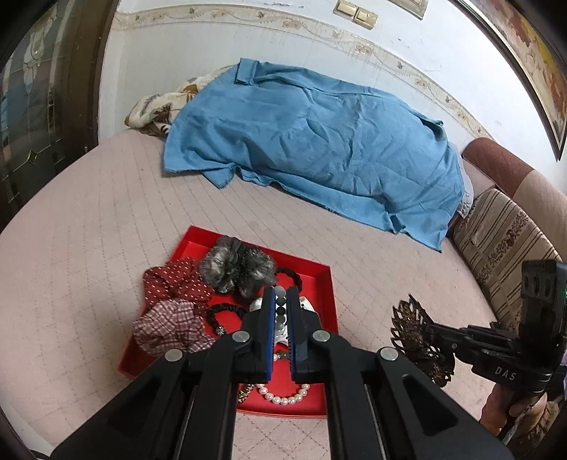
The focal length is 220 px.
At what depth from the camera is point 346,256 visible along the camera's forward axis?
44.5 centimetres

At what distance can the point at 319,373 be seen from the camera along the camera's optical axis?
66 millimetres

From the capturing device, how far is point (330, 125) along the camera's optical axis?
1.797ft

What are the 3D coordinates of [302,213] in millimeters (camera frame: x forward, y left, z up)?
(513, -49, 56)

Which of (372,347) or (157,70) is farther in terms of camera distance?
(157,70)

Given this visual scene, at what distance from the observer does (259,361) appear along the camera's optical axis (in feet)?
0.23

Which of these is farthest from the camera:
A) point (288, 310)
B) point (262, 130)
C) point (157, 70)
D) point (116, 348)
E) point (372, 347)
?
point (157, 70)

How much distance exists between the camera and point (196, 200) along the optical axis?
0.42 m

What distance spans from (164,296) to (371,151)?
1.922 feet

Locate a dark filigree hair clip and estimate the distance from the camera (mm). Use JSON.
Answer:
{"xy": [418, 339], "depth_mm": 147}

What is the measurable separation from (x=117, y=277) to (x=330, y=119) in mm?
645

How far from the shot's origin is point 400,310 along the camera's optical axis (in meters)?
0.18

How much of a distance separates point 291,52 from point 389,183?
61.6 cm

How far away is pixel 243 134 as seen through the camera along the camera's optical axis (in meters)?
0.50

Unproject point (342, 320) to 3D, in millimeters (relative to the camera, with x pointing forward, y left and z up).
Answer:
(320, -98, -132)

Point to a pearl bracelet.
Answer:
[283,400]

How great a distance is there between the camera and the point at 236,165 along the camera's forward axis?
1.773 ft

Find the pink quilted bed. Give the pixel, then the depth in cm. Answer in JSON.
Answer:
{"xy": [106, 219], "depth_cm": 30.2}

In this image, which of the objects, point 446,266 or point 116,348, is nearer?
point 116,348

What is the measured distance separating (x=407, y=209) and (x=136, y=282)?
2.463 ft
